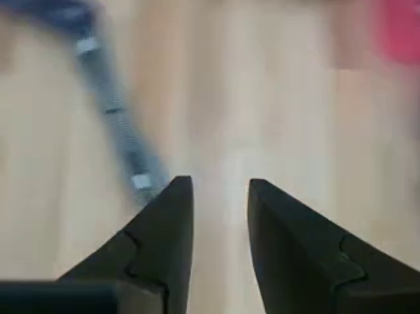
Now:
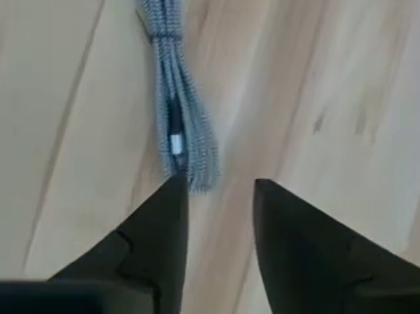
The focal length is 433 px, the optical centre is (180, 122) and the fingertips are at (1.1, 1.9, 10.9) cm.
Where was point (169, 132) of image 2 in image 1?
[136, 173]
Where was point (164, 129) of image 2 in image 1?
[132, 171]
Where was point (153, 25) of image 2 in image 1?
[105, 106]
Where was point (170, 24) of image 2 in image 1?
[116, 102]
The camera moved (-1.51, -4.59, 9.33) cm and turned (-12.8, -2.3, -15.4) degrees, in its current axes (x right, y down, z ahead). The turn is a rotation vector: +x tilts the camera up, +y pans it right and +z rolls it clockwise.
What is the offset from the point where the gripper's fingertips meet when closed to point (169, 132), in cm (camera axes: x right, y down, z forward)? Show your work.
In image 1: (136, 173)
Lens distortion: small
Without the rotation = (136, 173) rotated by (12.8, 2.3, 15.4) degrees = (154, 66)
Shift in y = 66 − 132 = -66 px
Pixels from centre = 66 − 122 = -56 px
Depth = (focal length × move down − pixels from centre × move ahead) ÷ shift = (433 × (-4.59) − (-56) × 9.33) ÷ (-66) = (-1987.47 − (-522.48)) ÷ (-66) = -1464.99 ÷ (-66) = 22.2 cm
Right of the camera = (x − centre x) × depth ÷ focal length = (169 − 180) × 22.2 ÷ 433 = -0.6 cm
Down from the camera = (y − centre y) × depth ÷ focal length = (132 − 122) × 22.2 ÷ 433 = 0.5 cm
From the fingertips = (right, down, depth) − fingertips = (-0.6, 0.5, 22.2) − (1.1, 1.9, 10.9) = (-1.7, -1.4, 11.3) cm
Is that point where the fingertips would close? no
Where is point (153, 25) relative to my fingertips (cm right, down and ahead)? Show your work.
In image 1: (105, 106)
Lens distortion: small
Without the rotation = (105, 106) rotated by (12.8, 2.3, 15.4) degrees = (141, -10)
Shift in y = -10 − 25 = -35 px
Pixels from centre = -10 − 122 = -132 px
Depth = (focal length × move down − pixels from centre × move ahead) ÷ shift = (433 × (-4.59) − (-132) × 9.33) ÷ (-35) = (-1987.47 − (-1231.56)) ÷ (-35) = -755.91 ÷ (-35) = 21.6 cm
Right of the camera = (x − centre x) × depth ÷ focal length = (153 − 180) × 21.6 ÷ 433 = -1.3 cm
Down from the camera = (y − centre y) × depth ÷ focal length = (25 − 122) × 21.6 ÷ 433 = -4.8 cm
From the fingertips = (right, down, depth) − fingertips = (-1.3, -4.8, 21.6) − (1.1, 1.9, 10.9) = (-2.4, -6.7, 10.7) cm
Is that point where the fingertips would close? no
